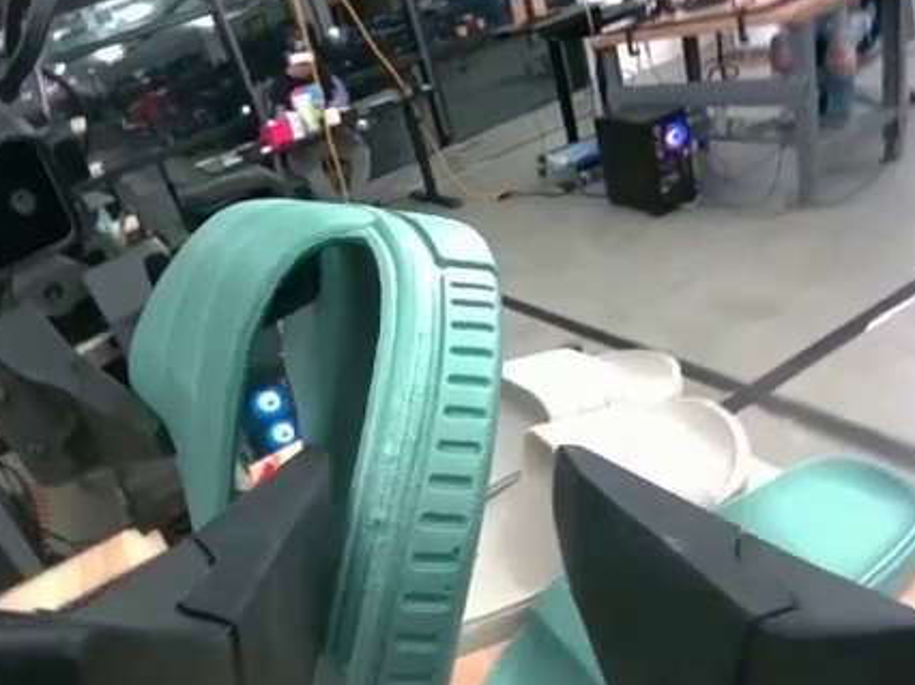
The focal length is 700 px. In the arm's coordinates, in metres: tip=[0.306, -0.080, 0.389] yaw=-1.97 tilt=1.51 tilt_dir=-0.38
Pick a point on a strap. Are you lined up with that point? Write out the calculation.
Strap: at (394, 344)
Where the gripper would land if lowered vertically: (461, 470)
Offset right in the picture: about -0.004 m
Offset up in the picture: about 0.005 m
Picture right, in the arm's axes = (cos(yaw), sin(yaw)) = (cos(-1.97), sin(-1.97)) = (-0.389, -0.921)
Picture up, in the arm's axes = (-sin(yaw), cos(yaw)) = (0.921, -0.389)
Move = offset right * picture right + offset up * picture up = -0.004 * (-0.389, -0.921) + 0.005 * (0.921, -0.389) = (0.006, 0.002) m
Target = tip + move = (0.306, -0.080) + (0.006, 0.002) = (0.312, -0.078) m
Distance to move = sqrt(0.006^2 + 0.002^2) = 0.006 m
Lined up (within 0.02 m)? 0.006 < 0.02, so yes
